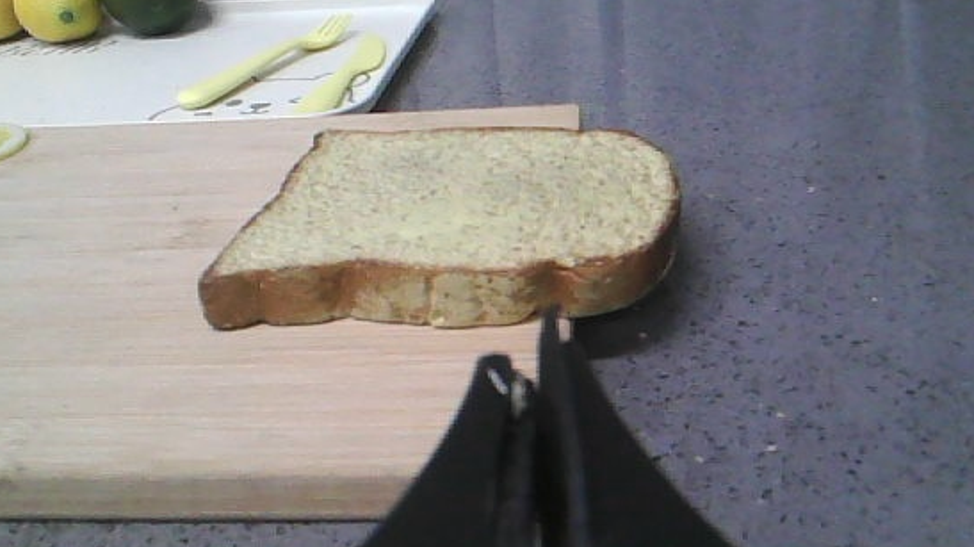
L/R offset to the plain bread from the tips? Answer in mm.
left: 22 millimeters
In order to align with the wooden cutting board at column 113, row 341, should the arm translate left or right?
left
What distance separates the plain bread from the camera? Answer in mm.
roughly 274 millimeters
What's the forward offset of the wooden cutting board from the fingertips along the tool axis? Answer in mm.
roughly 132 millimeters
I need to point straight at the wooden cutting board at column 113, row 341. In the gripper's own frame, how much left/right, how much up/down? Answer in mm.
left: 125 millimeters; down: 68 millimeters
